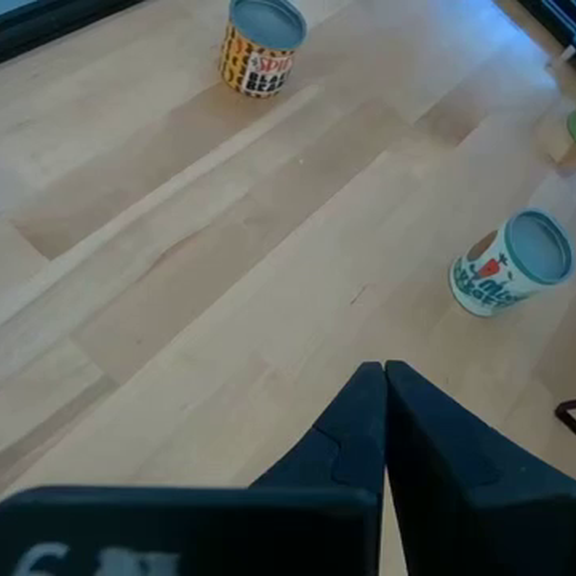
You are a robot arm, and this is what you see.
- If I exchange the positions of the small can @ (519, 261) and the yellow-green can @ (266, 32), which way does the yellow-green can @ (266, 32) travel in this photo, left or right?
- right
- If a robot asked for the leftmost of the yellow-green can @ (266, 32) and the small can @ (519, 261) picked the yellow-green can @ (266, 32), did it make a mistake?
- no
